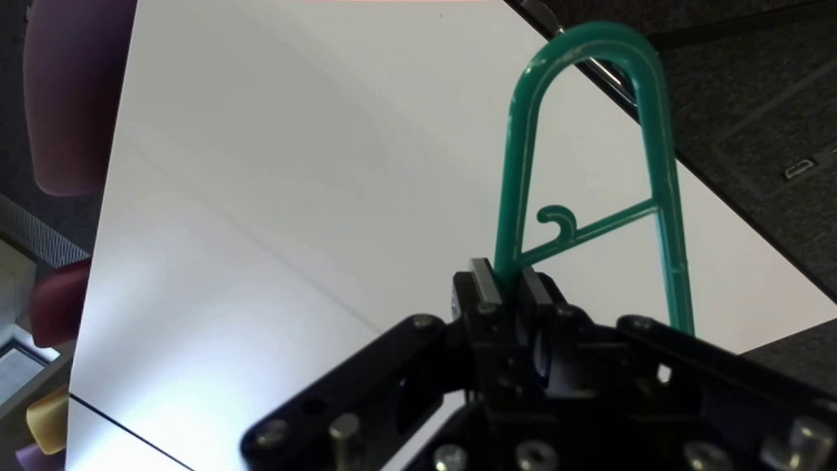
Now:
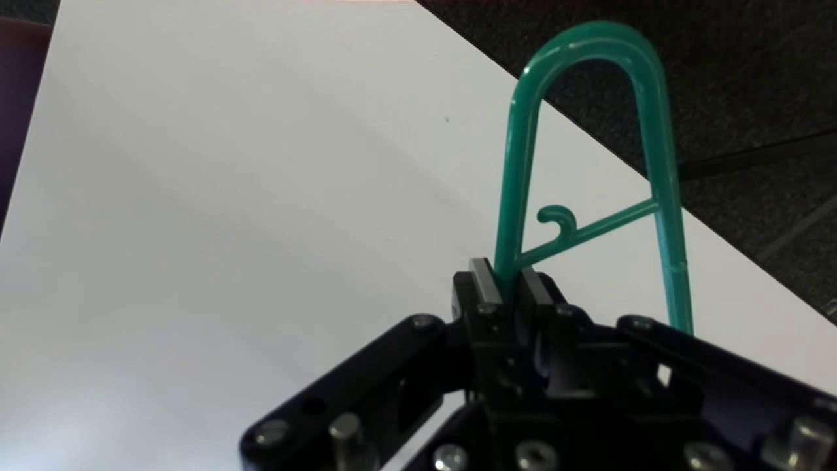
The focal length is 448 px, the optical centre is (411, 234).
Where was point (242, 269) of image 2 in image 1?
[299, 121]
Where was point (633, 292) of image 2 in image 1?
[560, 140]
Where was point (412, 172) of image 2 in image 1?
[416, 52]
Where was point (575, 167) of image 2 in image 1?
[526, 52]
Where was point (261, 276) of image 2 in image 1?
[312, 126]
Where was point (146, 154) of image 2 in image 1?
[225, 33]
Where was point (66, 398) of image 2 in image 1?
[177, 211]
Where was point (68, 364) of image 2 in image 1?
[177, 187]
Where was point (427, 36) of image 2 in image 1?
out of view
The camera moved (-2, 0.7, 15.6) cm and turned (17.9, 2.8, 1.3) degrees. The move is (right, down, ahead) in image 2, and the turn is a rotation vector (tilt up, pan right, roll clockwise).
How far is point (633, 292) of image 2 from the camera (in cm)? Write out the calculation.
In image 1: (560, 140)
Lens distortion: small
Without the rotation = (560, 140) rotated by (-17.9, -2.8, -1.3) degrees = (533, 279)
Disparity in x = 533 - 633 = -100 px
Pixels from centre = 533 - 411 = 122 px
Depth = (focal length * move right - pixels from centre * move ahead) / disparity = (448 * (-2) - 122 * 15.6) / (-100) = (-896 - 1903.2) / (-100) = -2799.2 / (-100) = 28.0 cm
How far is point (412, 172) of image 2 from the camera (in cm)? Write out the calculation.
In image 1: (416, 52)
Lens distortion: small
Without the rotation = (416, 52) rotated by (-17.9, -2.8, -1.3) degrees = (392, 201)
Disparity in y = 201 - 172 = 29 px
Pixels from centre = 201 - 234 = -33 px
Depth = (focal length * move down - pixels from centre * move ahead) / disparity = (448 * 0.7 - (-33) * 15.6) / 29 = (313.6 - (-514.8)) / 29 = 828.4 / 29 = 28.6 cm
